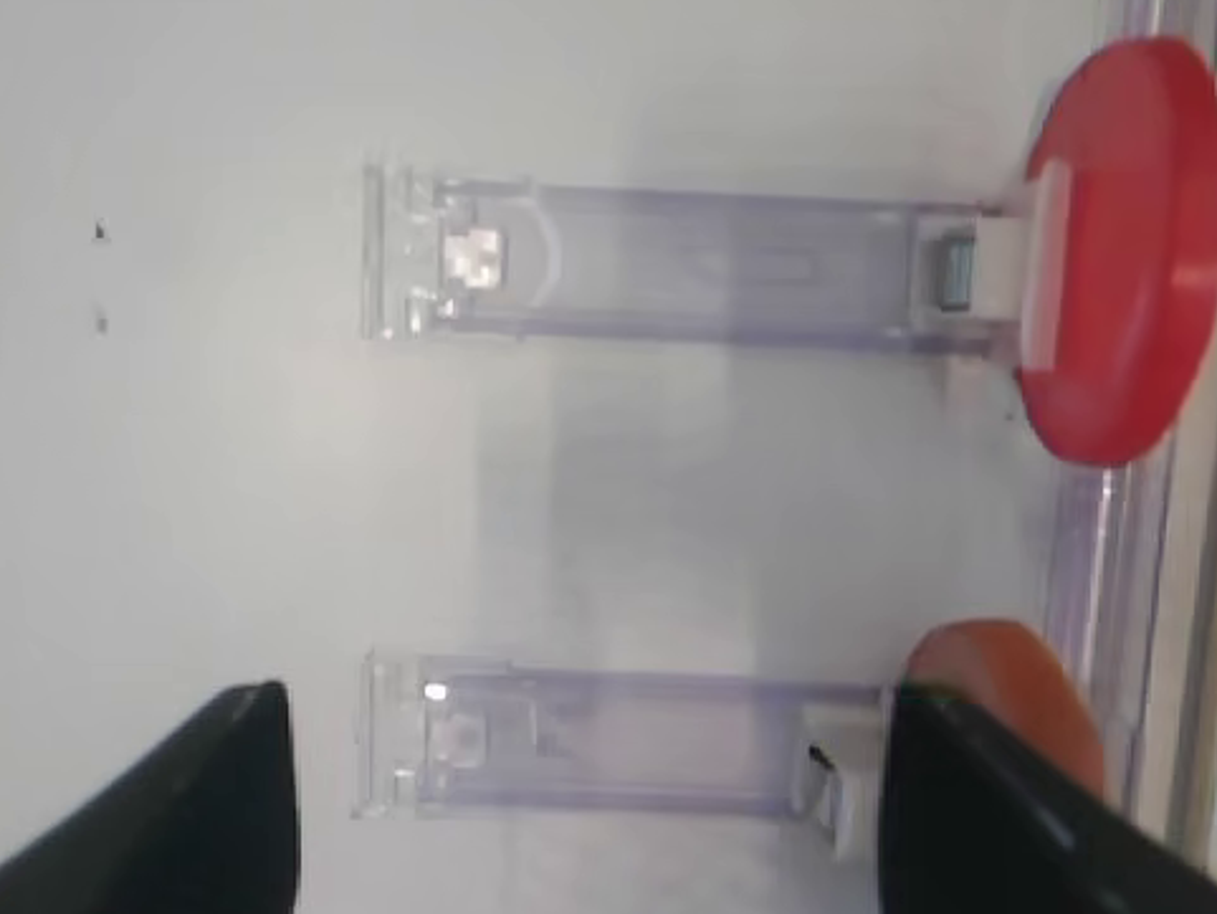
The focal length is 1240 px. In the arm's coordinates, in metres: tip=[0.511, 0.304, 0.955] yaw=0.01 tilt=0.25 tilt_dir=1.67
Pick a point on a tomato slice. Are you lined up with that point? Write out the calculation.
Tomato slice: pixel (1129, 249)
Spot straight below the gripper: (593, 472)
Error right in the image ~ 0.097 m
Error up in the image ~ 0.050 m
Image right, in the arm's axes = (cos(yaw), sin(yaw)) = (cos(0.01), sin(0.01)) = (1.000, 0.010)
Image up, in the arm's axes = (-sin(yaw), cos(yaw)) = (-0.010, 1.000)
Move = error right * image right + error up * image up = 0.097 * (1.000, 0.010) + 0.050 * (-0.010, 1.000) = (0.097, 0.051) m
Goal = tip + move = (0.511, 0.304) + (0.097, 0.051) = (0.608, 0.355) m
Distance to move = sqrt(0.097**2 + 0.051**2) = 0.110 m
Lined up (within 0.02 m)? 0.110 >= 0.02, so no
